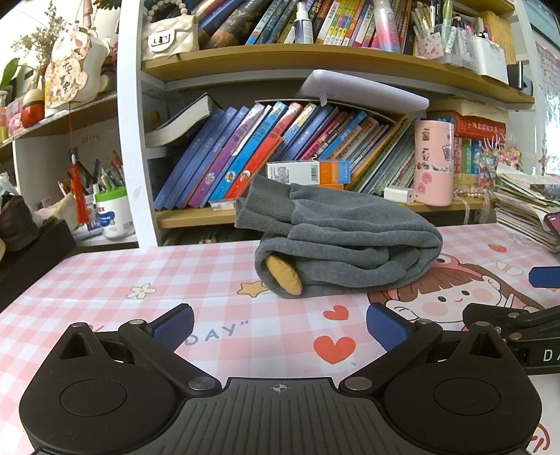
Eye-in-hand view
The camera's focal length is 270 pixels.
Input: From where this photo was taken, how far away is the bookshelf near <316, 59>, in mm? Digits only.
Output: 411
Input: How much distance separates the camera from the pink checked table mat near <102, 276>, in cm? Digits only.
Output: 32.8
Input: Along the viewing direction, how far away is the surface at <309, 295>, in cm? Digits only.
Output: 26.9
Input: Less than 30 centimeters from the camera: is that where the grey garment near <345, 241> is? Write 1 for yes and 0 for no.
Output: 1
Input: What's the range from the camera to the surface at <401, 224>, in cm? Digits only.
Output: 25.8
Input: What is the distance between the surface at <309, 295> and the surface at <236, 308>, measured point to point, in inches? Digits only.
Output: 3.0
